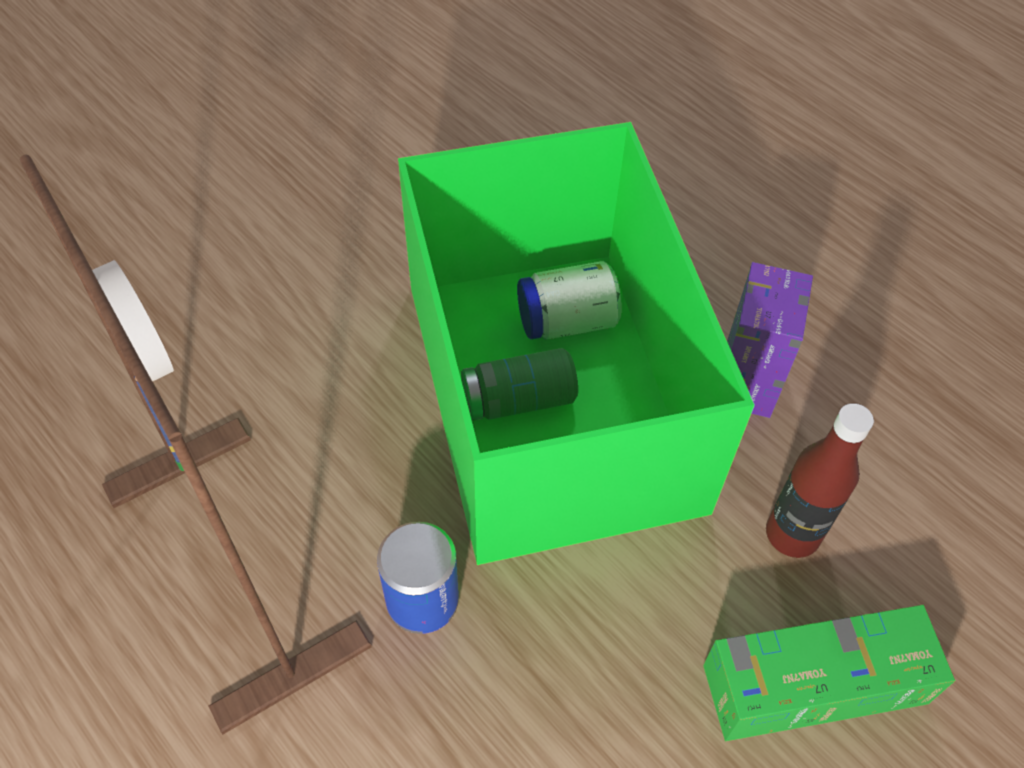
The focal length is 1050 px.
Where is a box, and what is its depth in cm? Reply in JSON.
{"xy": [826, 672], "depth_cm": 96.3}
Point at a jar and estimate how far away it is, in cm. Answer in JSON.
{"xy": [569, 301], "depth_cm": 119.8}
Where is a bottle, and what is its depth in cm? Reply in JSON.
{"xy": [819, 486], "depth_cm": 98.8}
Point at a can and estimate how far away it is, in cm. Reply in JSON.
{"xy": [419, 577], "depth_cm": 96.8}
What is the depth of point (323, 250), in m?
1.331
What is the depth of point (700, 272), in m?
1.322
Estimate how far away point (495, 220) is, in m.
1.224
